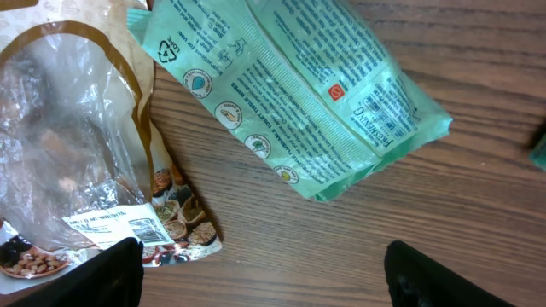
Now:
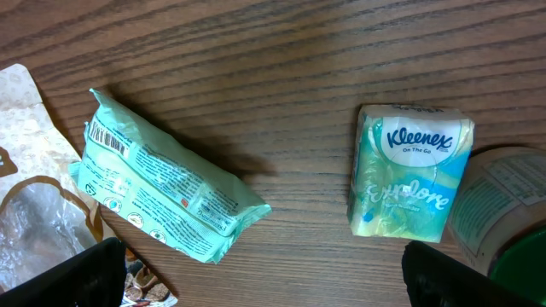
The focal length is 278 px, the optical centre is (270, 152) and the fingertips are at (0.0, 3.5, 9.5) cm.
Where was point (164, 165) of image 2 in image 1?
[334, 16]
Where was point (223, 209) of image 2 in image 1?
[404, 110]
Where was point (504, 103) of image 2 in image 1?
out of view
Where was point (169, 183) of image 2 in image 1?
[325, 53]
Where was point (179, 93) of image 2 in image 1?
out of view
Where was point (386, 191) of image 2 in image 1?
out of view
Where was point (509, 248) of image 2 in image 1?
out of view
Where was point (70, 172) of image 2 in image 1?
[128, 23]
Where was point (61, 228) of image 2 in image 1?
[94, 115]
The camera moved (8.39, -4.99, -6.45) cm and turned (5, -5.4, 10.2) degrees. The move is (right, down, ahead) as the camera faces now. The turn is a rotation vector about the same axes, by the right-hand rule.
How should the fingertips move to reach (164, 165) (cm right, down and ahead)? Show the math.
Same point in image 1: (334, 16)
Lens distortion: small
Without the rotation = (334, 16) rotated by (-5, 5.4, -10.2) degrees = (336, 31)
Parallax in x = 336 - 164 = 172 px
Pixels from centre = 336 - 270 = 66 px
Depth = (focal length * move right - pixels from centre * move ahead) / parallax = (278 * 8.39 - 66 * (-6.45)) / 172 = (2332.42 - (-425.7)) / 172 = 2758.12 / 172 = 16.0 cm
Right of the camera = (x - centre x) * depth / focal length = (164 - 270) * 16.0 / 278 = -6.1 cm
Down from the camera = (y - centre y) * depth / focal length = (165 - 152) * 16.0 / 278 = 0.7 cm
From the fingertips = (right, down, depth) - fingertips = (-6.1, 0.7, 16.0) - (0.0, 3.5, 9.5) = (-6.1, -2.8, 6.5) cm
Between the fingers? no
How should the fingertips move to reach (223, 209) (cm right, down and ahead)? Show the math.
Same point in image 1: (404, 110)
Lens distortion: small
Without the rotation = (404, 110) rotated by (-5, 5.4, -10.2) degrees = (428, 107)
Parallax in x = 428 - 223 = 205 px
Pixels from centre = 428 - 270 = 158 px
Depth = (focal length * move right - pixels from centre * move ahead) / parallax = (278 * 8.39 - 158 * (-6.45)) / 205 = (2332.42 - (-1019.1)) / 205 = 3351.52 / 205 = 16.3 cm
Right of the camera = (x - centre x) * depth / focal length = (223 - 270) * 16.3 / 278 = -2.8 cm
Down from the camera = (y - centre y) * depth / focal length = (209 - 152) * 16.3 / 278 = 3.3 cm
From the fingertips = (right, down, depth) - fingertips = (-2.8, 3.3, 16.3) - (0.0, 3.5, 9.5) = (-2.8, -0.2, 6.8) cm
Between the fingers? no
